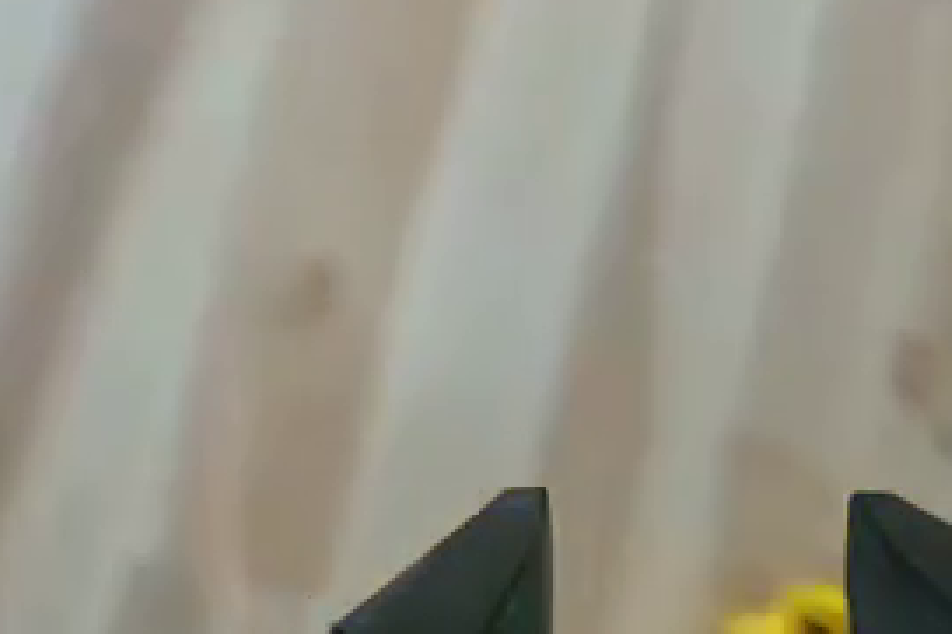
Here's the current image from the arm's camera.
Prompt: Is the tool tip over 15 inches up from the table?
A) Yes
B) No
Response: B)

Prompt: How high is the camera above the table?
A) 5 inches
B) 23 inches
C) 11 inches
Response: C)

